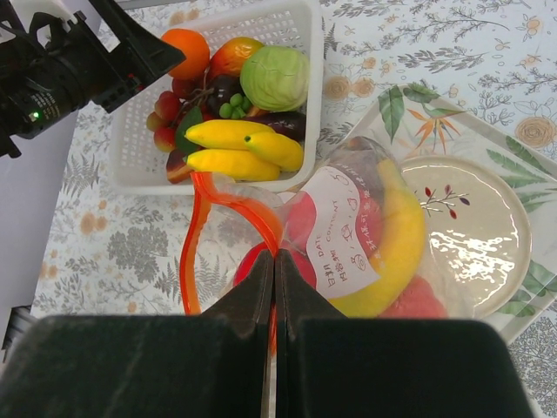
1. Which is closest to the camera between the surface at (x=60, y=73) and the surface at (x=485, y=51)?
The surface at (x=60, y=73), I think.
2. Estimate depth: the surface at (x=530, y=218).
Somewhere near 38.9 centimetres.
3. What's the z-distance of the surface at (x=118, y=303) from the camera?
I'd say 64.1 centimetres.
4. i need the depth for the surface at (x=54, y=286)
The depth is 72.4 centimetres.
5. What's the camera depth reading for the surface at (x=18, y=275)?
Looks like 75.6 centimetres.
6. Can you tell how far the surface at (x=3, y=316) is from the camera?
Roughly 74.7 centimetres.
